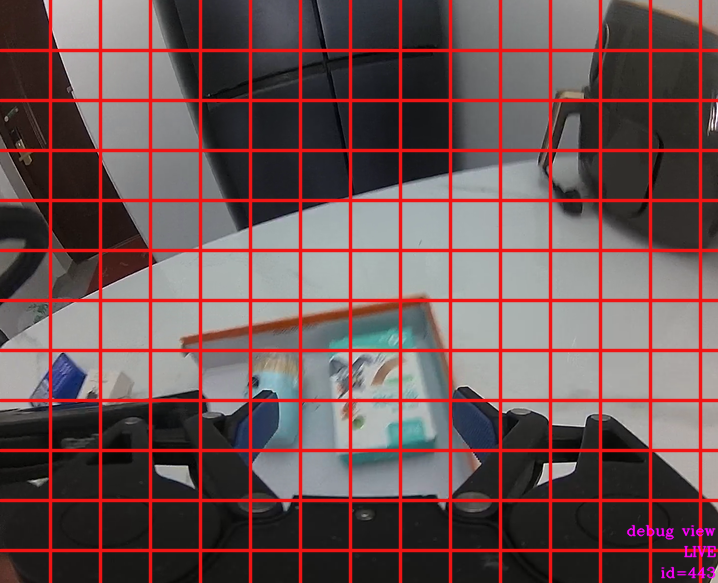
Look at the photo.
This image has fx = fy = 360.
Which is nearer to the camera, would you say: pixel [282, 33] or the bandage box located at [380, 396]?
the bandage box located at [380, 396]
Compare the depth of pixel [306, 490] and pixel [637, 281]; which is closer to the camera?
pixel [306, 490]
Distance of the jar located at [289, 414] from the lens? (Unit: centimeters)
25.6 cm
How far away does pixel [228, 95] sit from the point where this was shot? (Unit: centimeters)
97.5 cm
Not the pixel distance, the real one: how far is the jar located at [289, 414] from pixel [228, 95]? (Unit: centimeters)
105.4 cm
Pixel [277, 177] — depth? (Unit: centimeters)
117.5 cm
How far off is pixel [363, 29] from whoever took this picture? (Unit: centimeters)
92.6 cm
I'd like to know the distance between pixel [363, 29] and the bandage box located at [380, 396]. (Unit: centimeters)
110.2 cm
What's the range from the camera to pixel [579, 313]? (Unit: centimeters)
30.2 cm
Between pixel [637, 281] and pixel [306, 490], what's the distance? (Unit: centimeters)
37.3 cm
